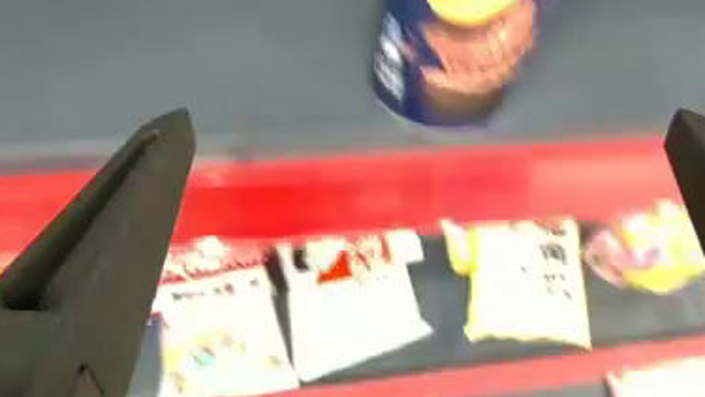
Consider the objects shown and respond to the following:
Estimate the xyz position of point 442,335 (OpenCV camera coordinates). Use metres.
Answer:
(0.094, 0.142, 0.652)

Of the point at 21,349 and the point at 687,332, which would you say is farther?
the point at 687,332

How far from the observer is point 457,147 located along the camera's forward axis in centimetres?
26.3

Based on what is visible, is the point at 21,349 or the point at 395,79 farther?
the point at 395,79

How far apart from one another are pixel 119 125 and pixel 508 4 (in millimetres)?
160

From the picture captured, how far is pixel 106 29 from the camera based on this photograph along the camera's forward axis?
28.4cm

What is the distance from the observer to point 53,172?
24.3cm

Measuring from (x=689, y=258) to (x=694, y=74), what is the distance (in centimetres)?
42.8

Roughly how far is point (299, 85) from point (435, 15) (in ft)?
0.277

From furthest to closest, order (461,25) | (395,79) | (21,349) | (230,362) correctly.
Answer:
(230,362) → (395,79) → (461,25) → (21,349)

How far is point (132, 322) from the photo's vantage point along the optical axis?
9.8 cm

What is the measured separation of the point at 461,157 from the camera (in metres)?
0.262

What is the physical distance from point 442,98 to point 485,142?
0.112 feet

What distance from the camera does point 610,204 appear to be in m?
0.295

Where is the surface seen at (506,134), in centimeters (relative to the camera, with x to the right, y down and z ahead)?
(6.7, -2.8, 26.8)

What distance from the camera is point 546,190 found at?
28.2cm

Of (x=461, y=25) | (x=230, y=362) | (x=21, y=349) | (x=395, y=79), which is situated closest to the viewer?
(x=21, y=349)

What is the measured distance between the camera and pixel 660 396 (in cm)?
115.8

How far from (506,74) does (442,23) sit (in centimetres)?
4.5

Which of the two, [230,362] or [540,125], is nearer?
[540,125]

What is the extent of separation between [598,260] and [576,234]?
0.037m

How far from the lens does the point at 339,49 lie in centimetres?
28.6

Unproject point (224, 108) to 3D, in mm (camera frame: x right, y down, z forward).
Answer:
(-54, -38, 264)
